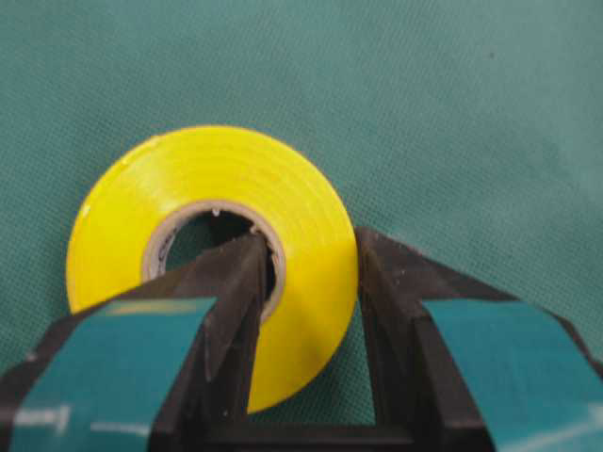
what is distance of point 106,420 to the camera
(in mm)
75 millimeters
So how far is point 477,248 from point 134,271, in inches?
3.7 inches
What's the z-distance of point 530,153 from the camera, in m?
0.171 meters
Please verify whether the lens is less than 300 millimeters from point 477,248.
Yes
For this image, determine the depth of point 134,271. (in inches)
5.7 inches
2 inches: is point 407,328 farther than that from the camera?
Yes
